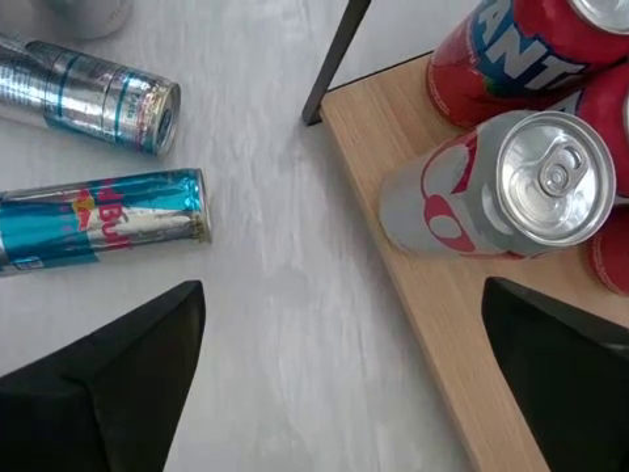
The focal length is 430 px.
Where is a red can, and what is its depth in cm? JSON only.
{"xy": [527, 46], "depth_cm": 19.5}
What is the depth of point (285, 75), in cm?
32.6
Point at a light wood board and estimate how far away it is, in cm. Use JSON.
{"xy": [387, 125], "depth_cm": 28.6}
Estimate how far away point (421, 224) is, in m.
0.220
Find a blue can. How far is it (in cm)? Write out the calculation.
Location: (49, 227)
Edge pixels: (80, 182), (92, 261)
Size in the image = √((92 − 80)² + (261 − 182)²) = 80 px
Physical size ≈ 4.9 cm
Depth = focal length × physical size ÷ size in the image = 430 × 4.9 ÷ 80 = 26.3 cm
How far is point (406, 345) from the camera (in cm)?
32.6
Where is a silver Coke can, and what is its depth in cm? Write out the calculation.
Location: (506, 196)
Edge pixels: (497, 117), (497, 256)
Size in the image = 256 − 117 = 139 px
Physical size ≈ 5.8 cm
Depth = focal length × physical size ÷ size in the image = 430 × 5.8 ÷ 139 = 17.9 cm
